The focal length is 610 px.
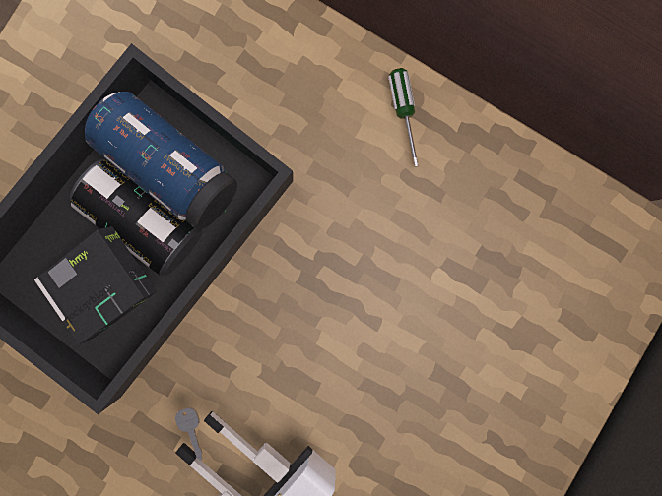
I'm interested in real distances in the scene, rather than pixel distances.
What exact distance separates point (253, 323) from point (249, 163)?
175mm

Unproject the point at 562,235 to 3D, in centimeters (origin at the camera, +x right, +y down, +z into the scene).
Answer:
(26.0, -1.4, 68.7)

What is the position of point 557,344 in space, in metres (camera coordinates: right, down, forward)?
(0.252, 0.108, 0.683)

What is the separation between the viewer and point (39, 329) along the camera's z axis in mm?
637

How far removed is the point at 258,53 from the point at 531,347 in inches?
17.53

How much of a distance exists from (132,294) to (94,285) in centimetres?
4.1

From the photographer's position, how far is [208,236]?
0.662 metres

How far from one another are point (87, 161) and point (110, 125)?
0.382 feet

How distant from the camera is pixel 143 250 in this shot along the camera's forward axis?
0.599 meters

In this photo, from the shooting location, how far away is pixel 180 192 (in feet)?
1.813

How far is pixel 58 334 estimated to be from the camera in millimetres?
650

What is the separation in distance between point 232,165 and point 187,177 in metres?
0.119

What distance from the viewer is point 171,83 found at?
59.2 cm

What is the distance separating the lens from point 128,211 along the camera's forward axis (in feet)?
1.944

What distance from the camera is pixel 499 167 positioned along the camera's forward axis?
68.5 centimetres

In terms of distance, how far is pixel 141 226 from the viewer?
593 millimetres

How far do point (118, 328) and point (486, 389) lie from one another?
0.407m

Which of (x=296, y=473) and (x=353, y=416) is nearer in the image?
(x=296, y=473)

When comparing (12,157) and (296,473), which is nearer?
(296,473)

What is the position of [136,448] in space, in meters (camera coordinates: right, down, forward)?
(-0.210, 0.216, 0.654)
